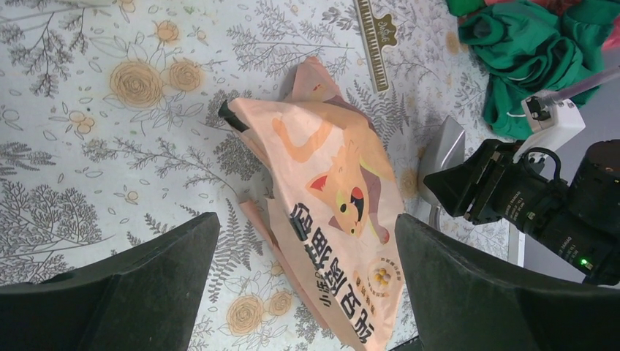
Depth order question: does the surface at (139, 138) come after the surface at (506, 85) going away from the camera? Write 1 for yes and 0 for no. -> 0
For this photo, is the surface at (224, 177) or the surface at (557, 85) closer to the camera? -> The surface at (224, 177).
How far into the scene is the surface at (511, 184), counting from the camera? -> Roughly 328 millimetres.
